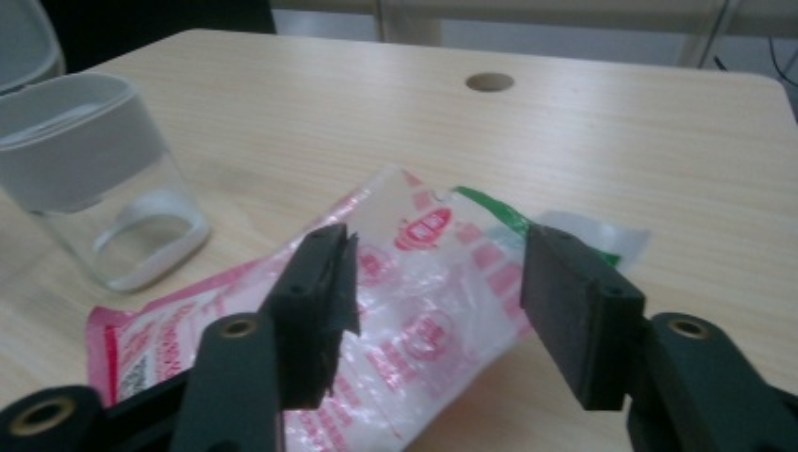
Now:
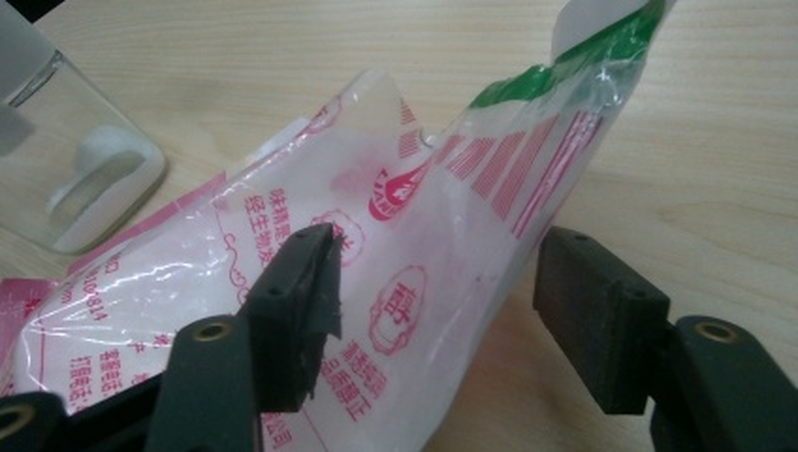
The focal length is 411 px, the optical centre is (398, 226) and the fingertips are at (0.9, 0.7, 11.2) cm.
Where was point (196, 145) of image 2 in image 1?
[233, 220]
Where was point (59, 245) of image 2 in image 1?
[115, 284]
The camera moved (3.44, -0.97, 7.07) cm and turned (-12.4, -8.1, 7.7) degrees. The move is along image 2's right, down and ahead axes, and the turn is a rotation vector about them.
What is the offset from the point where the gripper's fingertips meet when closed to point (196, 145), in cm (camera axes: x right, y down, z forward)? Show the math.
Same point in image 1: (233, 220)
Lens distortion: small
Corrected for the turn = (233, 220) rotated by (12.4, 8.1, -7.7) degrees = (289, 150)
Disparity in x = 289 - 196 = 93 px
Pixels from centre = 289 - 398 = -109 px
Depth = (focal length * move right - pixels from centre * move ahead) / disparity = (411 * 3.44 - (-109) * 7.07) / 93 = (1413.84 - (-770.63)) / 93 = 2184.47 / 93 = 23.5 cm
Right of the camera = (x - centre x) * depth / focal length = (196 - 398) * 23.5 / 411 = -11.5 cm
Down from the camera = (y - centre y) * depth / focal length = (145 - 226) * 23.5 / 411 = -4.6 cm
From the fingertips = (right, down, depth) - fingertips = (-11.5, -4.6, 23.5) - (0.9, 0.7, 11.2) = (-12.4, -5.3, 12.3) cm
Would closing now pinch that exact spot? no
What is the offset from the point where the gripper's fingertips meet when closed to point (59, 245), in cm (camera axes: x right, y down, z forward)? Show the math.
Same point in image 1: (115, 284)
Lens distortion: small
Corrected for the turn = (115, 284) rotated by (12.4, 8.1, -7.7) degrees = (200, 224)
Disparity in x = 200 - 59 = 141 px
Pixels from centre = 200 - 398 = -198 px
Depth = (focal length * move right - pixels from centre * move ahead) / disparity = (411 * 3.44 - (-198) * 7.07) / 141 = (1413.84 - (-1399.86)) / 141 = 2813.7 / 141 = 20.0 cm
Right of the camera ~ -16.7 cm
Down from the camera ~ 1.0 cm
From the fingertips = (right, down, depth) - fingertips = (-16.7, 1.0, 20.0) - (0.9, 0.7, 11.2) = (-17.6, 0.3, 8.8) cm
Would closing now pinch that exact spot? no
